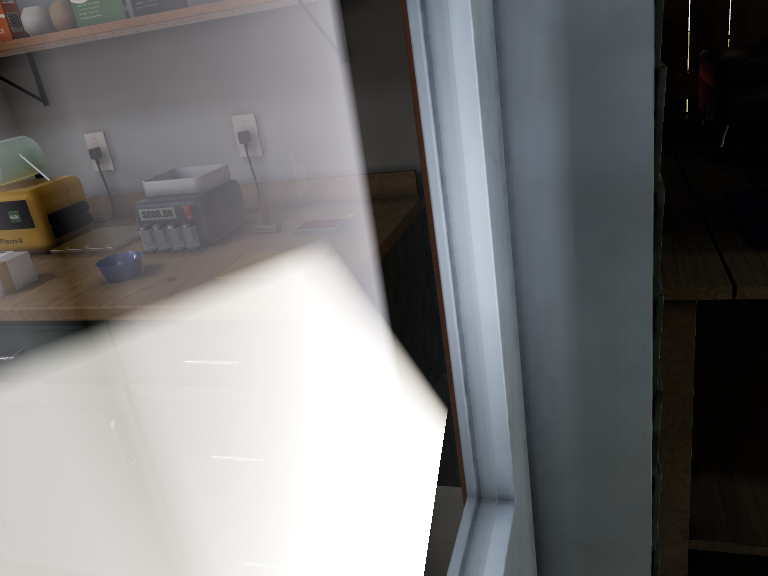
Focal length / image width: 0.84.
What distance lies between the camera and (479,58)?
505 millimetres

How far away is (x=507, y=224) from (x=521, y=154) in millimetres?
67

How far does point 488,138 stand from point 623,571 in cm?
55.9

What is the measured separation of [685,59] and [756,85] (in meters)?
0.806

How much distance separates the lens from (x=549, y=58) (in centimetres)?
58.1

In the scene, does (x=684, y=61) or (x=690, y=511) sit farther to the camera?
(x=684, y=61)

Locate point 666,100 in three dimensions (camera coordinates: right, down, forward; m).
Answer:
(1.078, -0.715, 2.491)

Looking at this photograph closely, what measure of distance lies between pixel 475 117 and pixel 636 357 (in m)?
0.319

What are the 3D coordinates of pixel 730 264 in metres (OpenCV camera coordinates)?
(0.617, -0.042, 1.163)

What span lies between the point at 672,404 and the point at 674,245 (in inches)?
12.18

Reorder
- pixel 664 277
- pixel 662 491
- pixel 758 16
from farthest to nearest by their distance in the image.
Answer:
1. pixel 758 16
2. pixel 662 491
3. pixel 664 277

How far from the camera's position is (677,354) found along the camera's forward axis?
118.6 cm

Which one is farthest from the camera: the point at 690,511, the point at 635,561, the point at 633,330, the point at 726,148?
the point at 726,148

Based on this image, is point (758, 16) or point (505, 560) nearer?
point (505, 560)

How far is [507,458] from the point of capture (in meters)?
0.627

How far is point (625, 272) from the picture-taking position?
637 millimetres

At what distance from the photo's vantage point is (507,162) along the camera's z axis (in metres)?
0.628

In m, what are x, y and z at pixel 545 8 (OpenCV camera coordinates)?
(0.140, -0.242, 0.566)

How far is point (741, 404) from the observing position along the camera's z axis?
1725 millimetres

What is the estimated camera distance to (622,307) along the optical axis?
0.651 metres

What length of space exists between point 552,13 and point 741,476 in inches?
51.59

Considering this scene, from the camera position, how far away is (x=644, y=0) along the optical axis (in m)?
0.542

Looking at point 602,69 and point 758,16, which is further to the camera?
point 758,16
